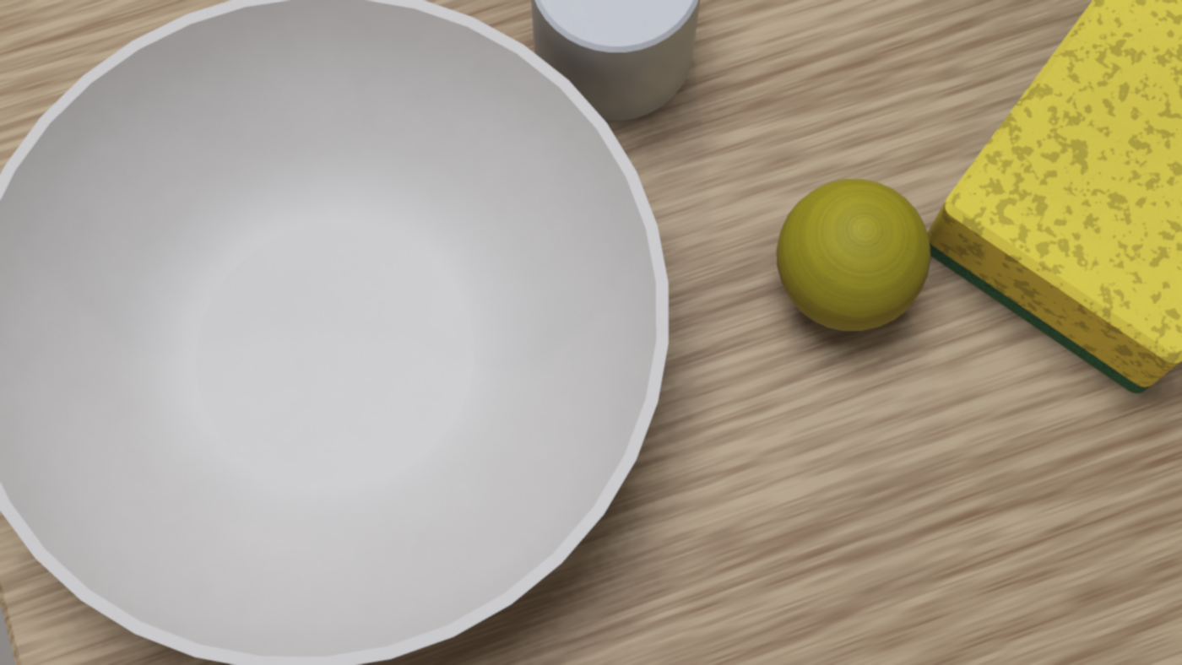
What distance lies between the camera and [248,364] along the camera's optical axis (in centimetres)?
46.3

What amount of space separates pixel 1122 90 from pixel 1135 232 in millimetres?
40

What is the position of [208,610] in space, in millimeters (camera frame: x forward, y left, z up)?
(419, 93, -68)

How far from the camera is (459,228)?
0.473 metres

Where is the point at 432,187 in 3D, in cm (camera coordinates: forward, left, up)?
(47.3, 4.3, 4.0)

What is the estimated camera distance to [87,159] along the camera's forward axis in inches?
17.73

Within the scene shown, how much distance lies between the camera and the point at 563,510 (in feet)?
1.388

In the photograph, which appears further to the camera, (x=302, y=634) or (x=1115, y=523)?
(x=1115, y=523)

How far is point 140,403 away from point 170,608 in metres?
0.065

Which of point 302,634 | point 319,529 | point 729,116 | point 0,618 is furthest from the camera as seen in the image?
point 0,618

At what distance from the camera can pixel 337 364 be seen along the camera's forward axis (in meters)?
0.463

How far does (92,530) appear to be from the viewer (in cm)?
42.5

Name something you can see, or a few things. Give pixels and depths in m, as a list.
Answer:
- bowl (320, 329): 0.466 m

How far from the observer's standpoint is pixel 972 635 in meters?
0.447

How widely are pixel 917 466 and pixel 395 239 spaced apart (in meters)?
0.154

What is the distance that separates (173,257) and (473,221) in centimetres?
8.2

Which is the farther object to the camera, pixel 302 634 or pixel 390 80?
pixel 390 80

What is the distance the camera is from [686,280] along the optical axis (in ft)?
1.556
